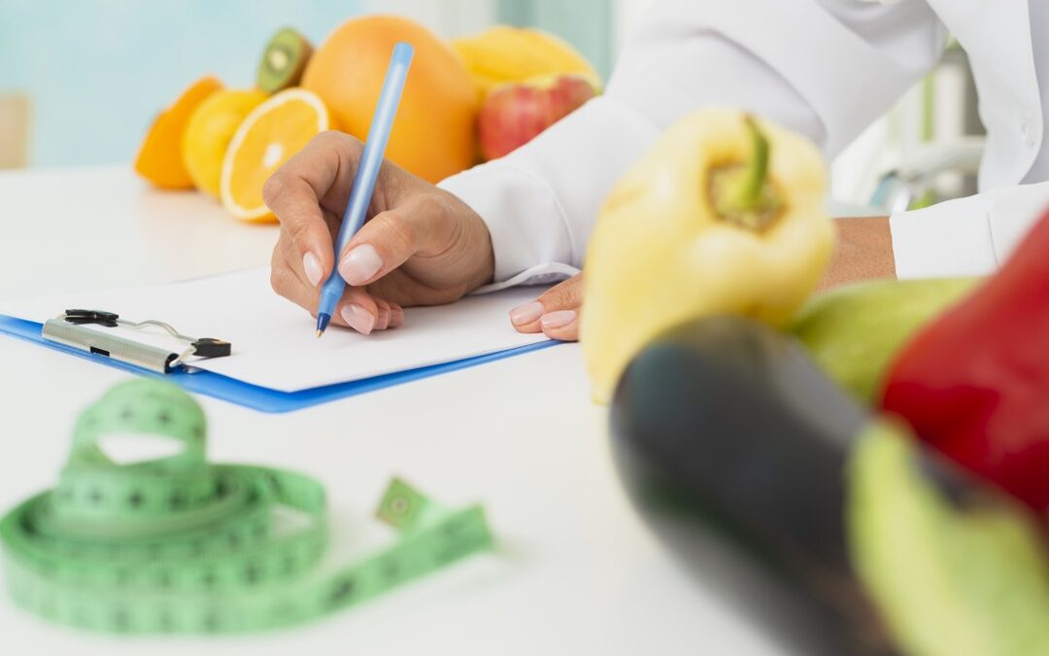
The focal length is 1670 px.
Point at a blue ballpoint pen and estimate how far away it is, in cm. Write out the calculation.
Position in the image: (365, 176)
Edges: (317, 336), (405, 44)
Span in pixels = √((405 − 317)² + (336 − 44)²) = 305 px
Actual span ≈ 14.3 cm
Distance from the camera = focal length × actual span ÷ span in pixels = 1670 × 14.3 ÷ 305 = 78.3 cm
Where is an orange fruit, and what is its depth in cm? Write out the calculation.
Position in the image: (422, 97)
Edges: (329, 37), (474, 153)
Span in pixels = √((474 − 329)² + (153 − 37)²) = 186 px
Actual span ≈ 12.0 cm
Distance from the camera = focal length × actual span ÷ span in pixels = 1670 × 12.0 ÷ 186 = 107.7 cm
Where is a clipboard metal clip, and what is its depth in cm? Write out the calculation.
Position in the image: (127, 348)
Edges: (45, 325), (227, 354)
Span in pixels = √((227 − 45)² + (354 − 325)²) = 184 px
Actual span ≈ 7.9 cm
Distance from the camera = focal length × actual span ÷ span in pixels = 1670 × 7.9 ÷ 184 = 71.7 cm
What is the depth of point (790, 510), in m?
0.44
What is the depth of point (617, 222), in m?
0.53
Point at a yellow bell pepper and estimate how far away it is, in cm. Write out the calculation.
Position in the image: (704, 235)
Edges: (582, 340), (811, 143)
Span in pixels = √((811 − 582)² + (340 − 143)²) = 302 px
Actual span ≈ 9.4 cm
Distance from the camera = focal length × actual span ÷ span in pixels = 1670 × 9.4 ÷ 302 = 52.0 cm
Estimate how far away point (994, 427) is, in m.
0.47
